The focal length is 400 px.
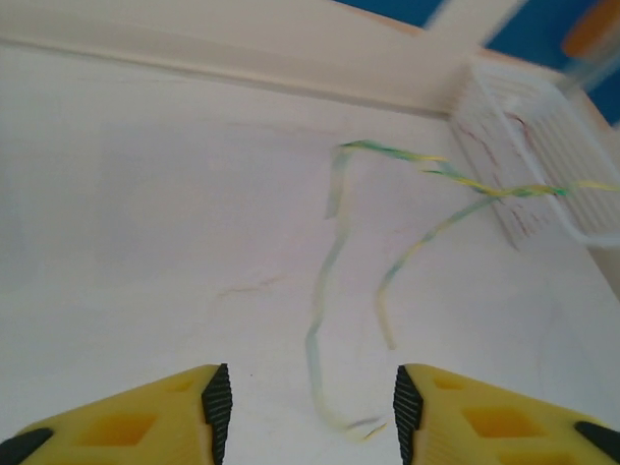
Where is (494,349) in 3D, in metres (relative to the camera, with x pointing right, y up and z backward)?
(0.233, -0.148, -0.504)

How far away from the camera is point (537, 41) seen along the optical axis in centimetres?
66.9

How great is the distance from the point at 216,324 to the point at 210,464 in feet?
0.949

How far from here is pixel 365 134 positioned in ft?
1.986

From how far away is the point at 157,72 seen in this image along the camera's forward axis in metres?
0.482

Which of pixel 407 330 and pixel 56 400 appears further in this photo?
pixel 407 330

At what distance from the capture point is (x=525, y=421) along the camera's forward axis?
0.068 metres

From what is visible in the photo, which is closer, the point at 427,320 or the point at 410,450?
the point at 410,450

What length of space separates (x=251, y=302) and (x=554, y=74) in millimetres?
746

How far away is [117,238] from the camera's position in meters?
0.361

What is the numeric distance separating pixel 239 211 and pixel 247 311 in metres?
0.114

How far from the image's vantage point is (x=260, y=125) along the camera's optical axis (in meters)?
0.515

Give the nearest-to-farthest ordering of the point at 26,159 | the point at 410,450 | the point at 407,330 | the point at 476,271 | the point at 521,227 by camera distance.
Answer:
the point at 410,450 < the point at 26,159 < the point at 407,330 < the point at 476,271 < the point at 521,227

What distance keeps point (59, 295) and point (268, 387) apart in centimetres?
19.0

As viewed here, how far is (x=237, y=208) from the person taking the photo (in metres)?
0.436

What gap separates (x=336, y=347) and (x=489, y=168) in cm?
42.7

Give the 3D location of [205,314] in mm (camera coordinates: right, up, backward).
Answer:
(-95, -75, -362)

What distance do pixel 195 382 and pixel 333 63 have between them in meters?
0.584

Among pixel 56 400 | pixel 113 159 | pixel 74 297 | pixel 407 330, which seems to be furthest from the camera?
pixel 407 330

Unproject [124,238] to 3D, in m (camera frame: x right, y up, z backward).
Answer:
(-0.170, -0.006, -0.364)

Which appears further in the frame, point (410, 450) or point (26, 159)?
point (26, 159)

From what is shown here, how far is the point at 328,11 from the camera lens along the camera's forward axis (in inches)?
20.14

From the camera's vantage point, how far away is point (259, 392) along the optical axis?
1.146 feet
